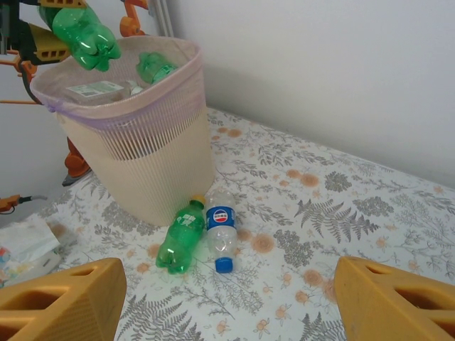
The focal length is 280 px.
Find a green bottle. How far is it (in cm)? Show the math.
Position in the image: (92, 44)
Edge pixels: (66, 44), (97, 18)
Size in the image = √((97 - 66)² + (44 - 18)²) = 40 px
Physical size ≈ 4.9 cm
Depth = focal length × physical size / size in the image = 280 × 4.9 / 40 = 34.3 cm
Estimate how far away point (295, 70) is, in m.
0.697
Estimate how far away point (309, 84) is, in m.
0.693
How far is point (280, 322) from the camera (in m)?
0.428
